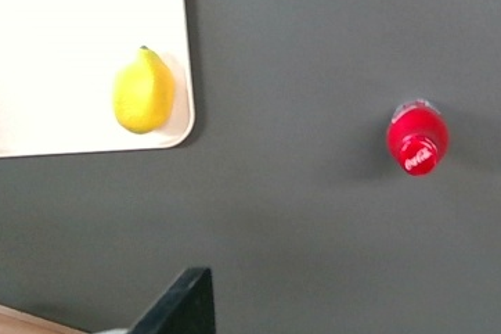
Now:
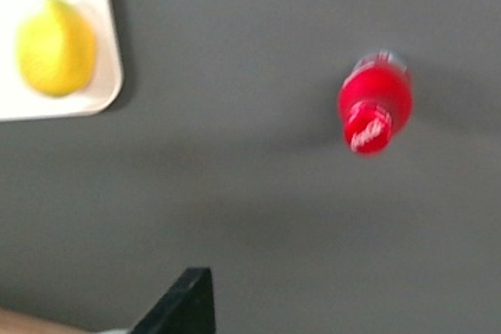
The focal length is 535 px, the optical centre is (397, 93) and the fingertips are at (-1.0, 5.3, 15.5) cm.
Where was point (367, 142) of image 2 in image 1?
[417, 165]
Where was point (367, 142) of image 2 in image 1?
[417, 165]
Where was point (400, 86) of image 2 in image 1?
[439, 124]
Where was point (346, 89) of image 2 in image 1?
[395, 125]
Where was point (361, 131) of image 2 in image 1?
[413, 157]
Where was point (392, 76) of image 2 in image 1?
[431, 116]
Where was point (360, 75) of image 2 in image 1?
[405, 114]
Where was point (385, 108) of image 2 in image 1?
[431, 140]
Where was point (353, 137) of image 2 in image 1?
[406, 162]
